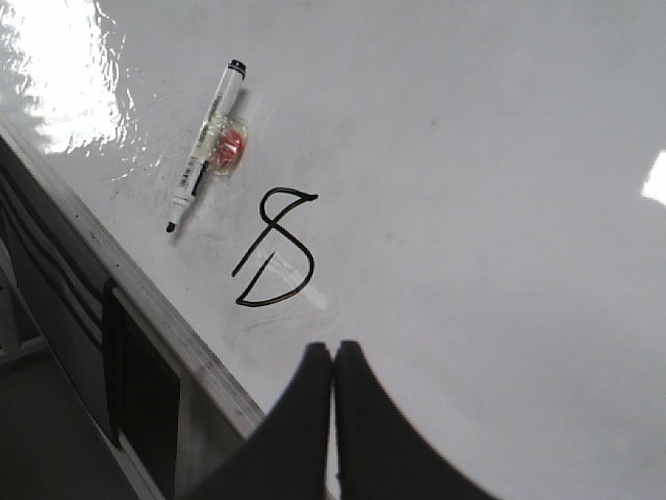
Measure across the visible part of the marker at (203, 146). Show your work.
True size ≈ 13.6 cm
Edges: (169, 231), (239, 62)
Size in pixels = √((239 - 169)² + (231 - 62)²) = 183 px
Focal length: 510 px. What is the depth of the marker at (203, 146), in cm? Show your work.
Depth = focal length × true size / size in pixels = 510 × 13.6 / 183 = 37.9 cm
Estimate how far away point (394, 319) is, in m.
0.289
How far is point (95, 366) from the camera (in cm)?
63.6
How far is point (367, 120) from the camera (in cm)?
34.5
